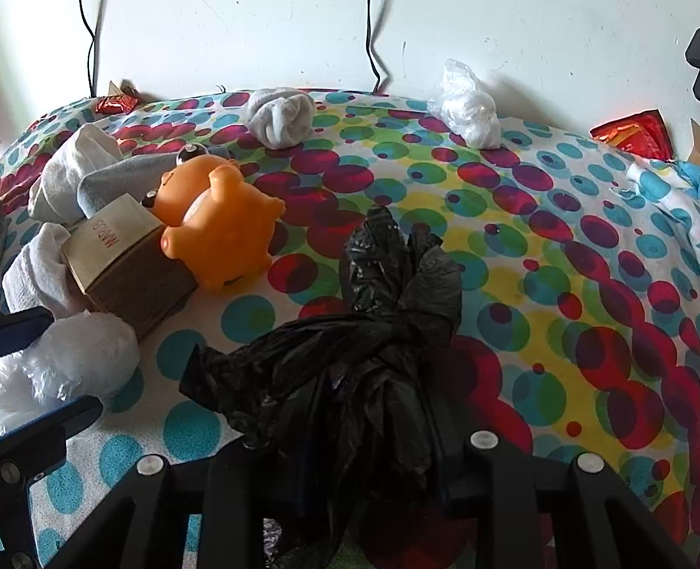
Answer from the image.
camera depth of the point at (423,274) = 4.6 inches
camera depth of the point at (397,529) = 3.8 inches
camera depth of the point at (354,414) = 3.2 inches
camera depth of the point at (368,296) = 4.4 inches
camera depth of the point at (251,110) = 8.8 inches
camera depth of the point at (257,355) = 3.5 inches
